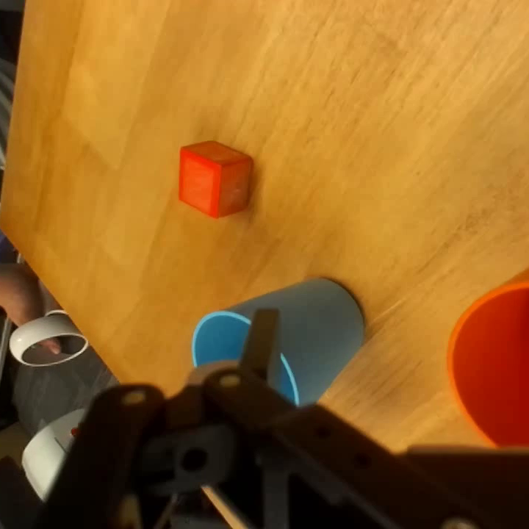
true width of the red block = 44 mm
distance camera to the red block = 325 mm
